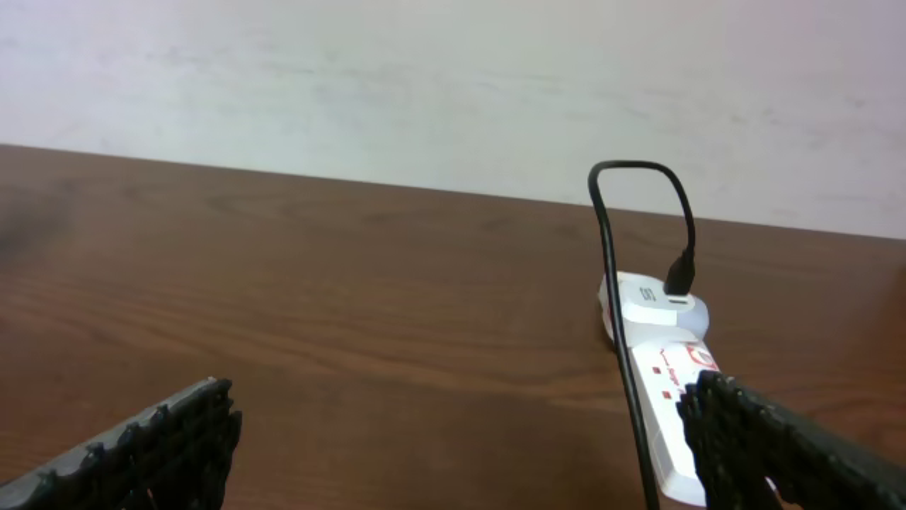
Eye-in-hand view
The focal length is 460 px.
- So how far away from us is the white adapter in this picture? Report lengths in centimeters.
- It's about 31.9 cm away.
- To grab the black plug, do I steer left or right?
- I'm going with right.
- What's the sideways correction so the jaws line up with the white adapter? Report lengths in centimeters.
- Approximately 15.0 cm to the right.
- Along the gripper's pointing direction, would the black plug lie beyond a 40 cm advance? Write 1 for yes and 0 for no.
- 0
